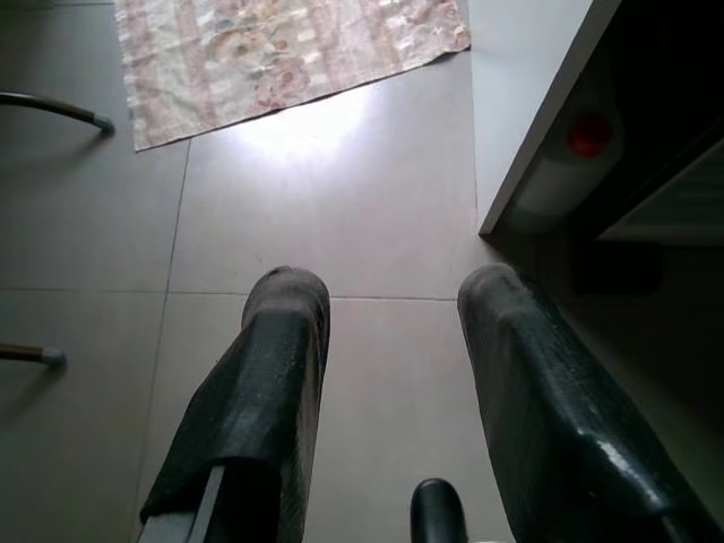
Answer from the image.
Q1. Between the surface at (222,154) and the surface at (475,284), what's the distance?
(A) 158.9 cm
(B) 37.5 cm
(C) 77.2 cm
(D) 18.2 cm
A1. C

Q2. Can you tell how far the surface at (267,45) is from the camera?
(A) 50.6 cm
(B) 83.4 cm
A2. B

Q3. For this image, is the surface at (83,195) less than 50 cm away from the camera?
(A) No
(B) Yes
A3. A

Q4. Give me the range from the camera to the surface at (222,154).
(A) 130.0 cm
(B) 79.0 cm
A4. B

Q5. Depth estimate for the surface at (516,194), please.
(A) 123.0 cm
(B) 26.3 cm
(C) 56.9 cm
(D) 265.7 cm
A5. C

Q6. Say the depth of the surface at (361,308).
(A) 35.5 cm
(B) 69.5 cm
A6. B

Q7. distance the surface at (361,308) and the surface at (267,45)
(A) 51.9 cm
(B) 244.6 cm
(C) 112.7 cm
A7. A

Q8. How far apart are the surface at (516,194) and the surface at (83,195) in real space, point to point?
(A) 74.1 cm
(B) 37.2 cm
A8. A

